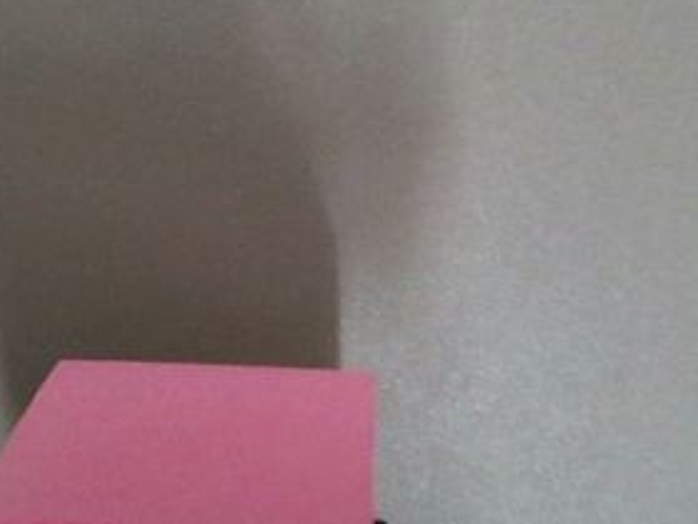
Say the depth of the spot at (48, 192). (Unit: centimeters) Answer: approx. 19.3 cm
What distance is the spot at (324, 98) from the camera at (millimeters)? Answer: approx. 190 mm
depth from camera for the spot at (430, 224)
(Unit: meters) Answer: approx. 0.198 m
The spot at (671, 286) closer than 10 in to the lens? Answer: yes
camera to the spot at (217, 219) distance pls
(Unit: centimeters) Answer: approx. 19.6 cm
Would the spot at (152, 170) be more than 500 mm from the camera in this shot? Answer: no
